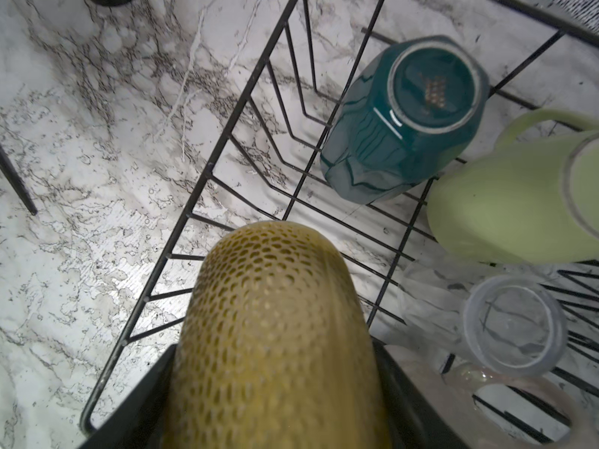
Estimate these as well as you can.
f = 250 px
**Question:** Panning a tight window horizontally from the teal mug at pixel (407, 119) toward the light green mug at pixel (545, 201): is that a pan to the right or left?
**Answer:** right

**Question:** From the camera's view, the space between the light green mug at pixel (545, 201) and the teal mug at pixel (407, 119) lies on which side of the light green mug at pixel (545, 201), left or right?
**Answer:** left

